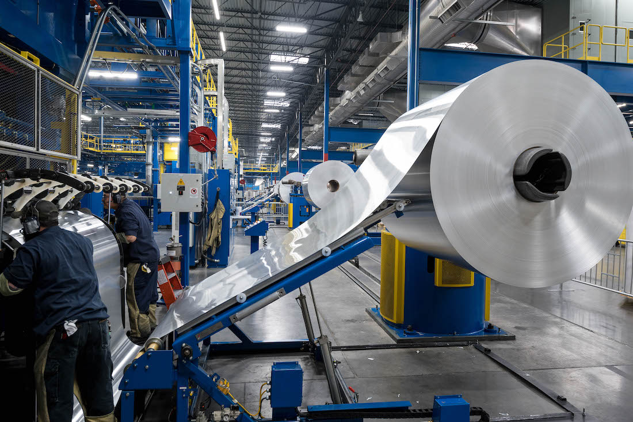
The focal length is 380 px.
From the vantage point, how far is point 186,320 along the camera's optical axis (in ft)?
7.72

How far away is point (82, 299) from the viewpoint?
106 inches

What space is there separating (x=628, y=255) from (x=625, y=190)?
6.31 m

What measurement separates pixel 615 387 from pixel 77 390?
4.79 meters

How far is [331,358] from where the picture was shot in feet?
11.0

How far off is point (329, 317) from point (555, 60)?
5.96 meters

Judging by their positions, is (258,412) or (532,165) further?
(258,412)

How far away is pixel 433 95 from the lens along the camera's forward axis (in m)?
10.2

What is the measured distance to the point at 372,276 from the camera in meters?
8.97

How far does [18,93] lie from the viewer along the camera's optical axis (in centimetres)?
361

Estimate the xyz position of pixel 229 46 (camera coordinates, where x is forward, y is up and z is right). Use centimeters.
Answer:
(1653, 703, -372)

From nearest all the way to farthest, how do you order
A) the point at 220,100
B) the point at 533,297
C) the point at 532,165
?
the point at 532,165, the point at 533,297, the point at 220,100

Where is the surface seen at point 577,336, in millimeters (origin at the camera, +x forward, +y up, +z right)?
(5172, -1690, 3508)

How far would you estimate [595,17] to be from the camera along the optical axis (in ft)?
32.1

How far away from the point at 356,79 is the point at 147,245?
9.98m

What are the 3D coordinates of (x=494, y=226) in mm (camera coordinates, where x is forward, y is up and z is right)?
(1944, -80, 900)

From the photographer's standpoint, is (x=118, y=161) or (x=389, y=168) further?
(x=118, y=161)

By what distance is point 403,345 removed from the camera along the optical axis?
15.7 feet

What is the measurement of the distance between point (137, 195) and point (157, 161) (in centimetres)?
235

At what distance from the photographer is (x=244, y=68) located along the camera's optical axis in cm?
1894

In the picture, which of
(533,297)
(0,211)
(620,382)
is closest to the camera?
(0,211)

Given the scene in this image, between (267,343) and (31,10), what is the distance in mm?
4344
